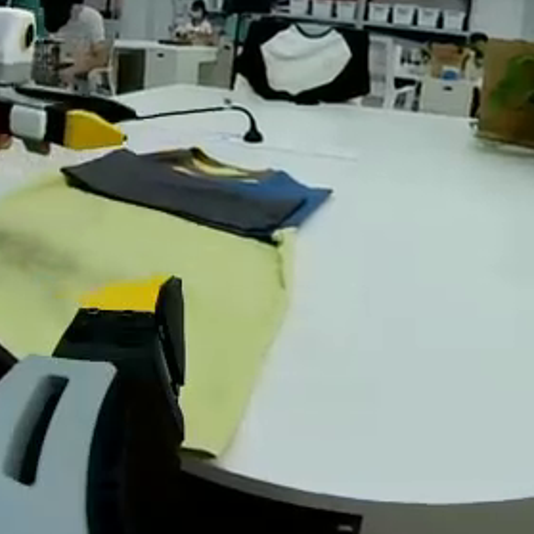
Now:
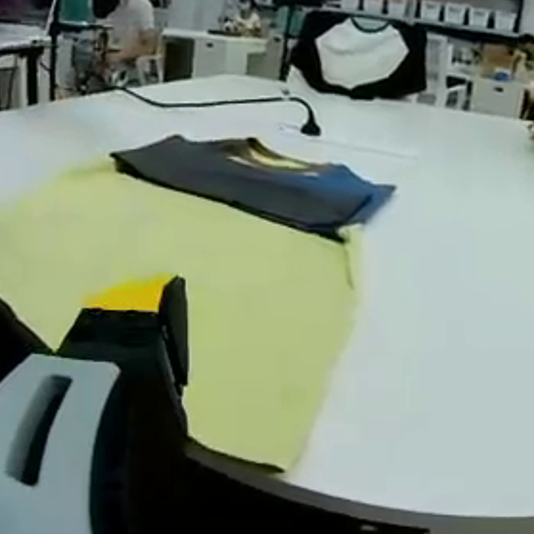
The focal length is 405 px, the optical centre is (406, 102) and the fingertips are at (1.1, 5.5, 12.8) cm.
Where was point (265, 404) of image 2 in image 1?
[202, 396]
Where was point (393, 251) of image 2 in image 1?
[328, 252]
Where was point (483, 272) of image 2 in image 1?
[415, 269]
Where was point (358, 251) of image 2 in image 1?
[291, 253]
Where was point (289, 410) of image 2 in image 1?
[221, 402]
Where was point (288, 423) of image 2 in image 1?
[219, 414]
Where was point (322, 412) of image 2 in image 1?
[252, 403]
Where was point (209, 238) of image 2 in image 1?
[153, 246]
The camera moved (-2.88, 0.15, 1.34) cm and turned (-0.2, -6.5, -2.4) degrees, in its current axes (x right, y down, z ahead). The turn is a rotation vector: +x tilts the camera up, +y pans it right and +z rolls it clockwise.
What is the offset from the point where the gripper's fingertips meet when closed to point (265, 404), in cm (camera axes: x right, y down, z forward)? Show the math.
Match in image 1: (202, 396)
Lens distortion: too large to triangulate
Depth ~ 15.8 cm
Right of the camera ~ -7.3 cm
Down from the camera ~ 15.7 cm
From the fingertips = (right, down, depth) - fingertips = (-7.3, 15.7, 15.8) - (1.1, 5.5, 12.8) = (-8.4, 10.2, 3.0) cm
Between the fingers? no
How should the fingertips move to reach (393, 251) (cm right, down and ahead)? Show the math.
Match in image 1: (328, 252)
Lens distortion: too large to triangulate
Depth ~ 35.5 cm
Right of the camera ~ -1.2 cm
Down from the camera ~ 13.7 cm
From the fingertips = (right, down, depth) - fingertips = (-1.2, 13.7, 35.5) - (1.1, 5.5, 12.8) = (-2.3, 8.2, 22.7) cm
Between the fingers? no
